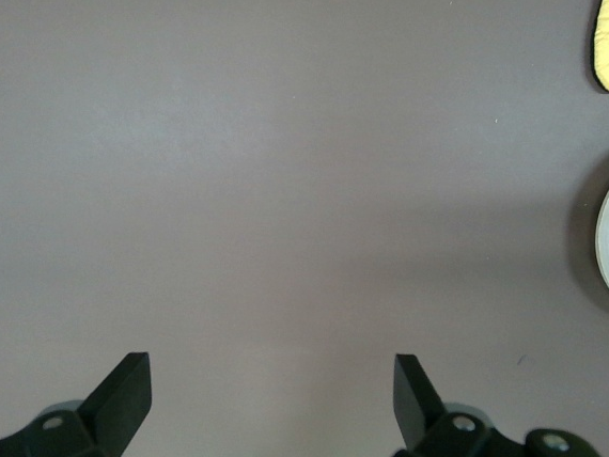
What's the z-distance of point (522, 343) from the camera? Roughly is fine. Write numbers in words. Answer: six hundred fifty-eight millimetres
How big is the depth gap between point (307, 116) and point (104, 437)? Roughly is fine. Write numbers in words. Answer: four hundred eighty-eight millimetres
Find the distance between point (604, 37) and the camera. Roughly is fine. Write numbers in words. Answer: five hundred seventy-four millimetres
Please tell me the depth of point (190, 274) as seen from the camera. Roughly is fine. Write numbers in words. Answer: six hundred forty-six millimetres
